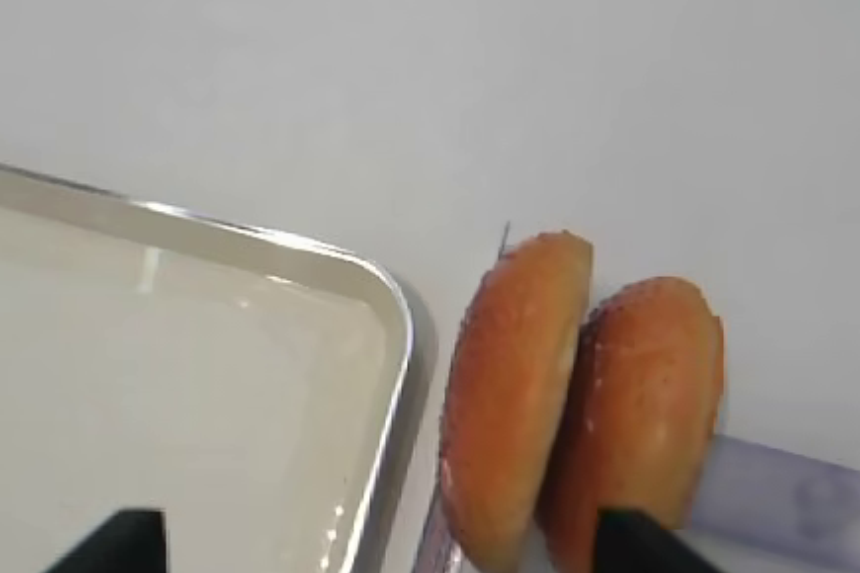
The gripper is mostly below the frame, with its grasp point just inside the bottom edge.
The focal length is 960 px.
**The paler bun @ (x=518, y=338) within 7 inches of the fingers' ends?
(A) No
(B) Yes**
B

